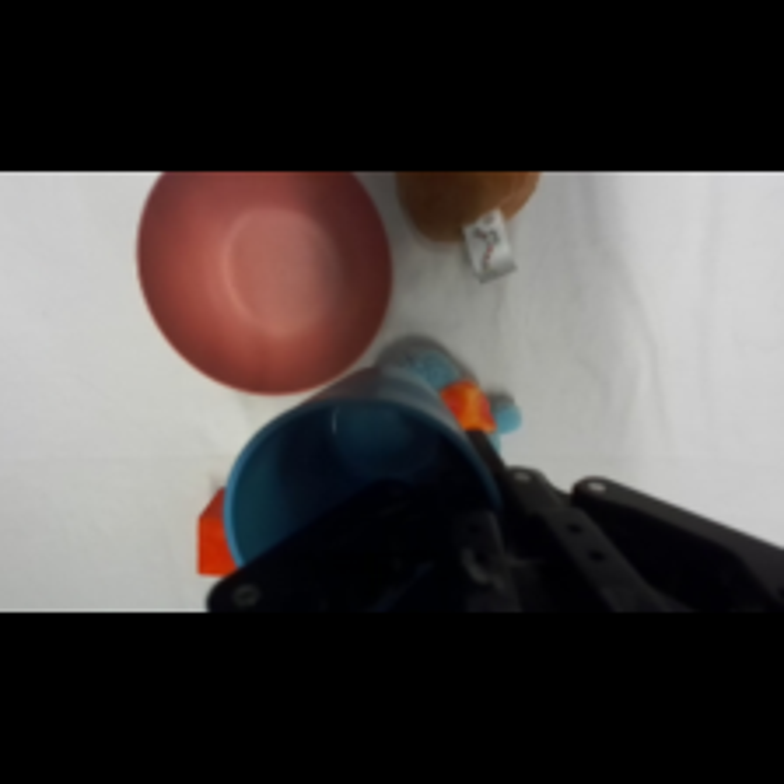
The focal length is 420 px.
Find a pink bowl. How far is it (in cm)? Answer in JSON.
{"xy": [264, 278], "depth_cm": 34.4}
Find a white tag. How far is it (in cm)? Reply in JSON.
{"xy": [491, 243], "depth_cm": 27.9}
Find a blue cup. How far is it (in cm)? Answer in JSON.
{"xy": [341, 477], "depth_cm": 17.7}
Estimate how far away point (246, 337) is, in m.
0.350
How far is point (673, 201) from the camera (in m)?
0.333
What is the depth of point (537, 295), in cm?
35.2
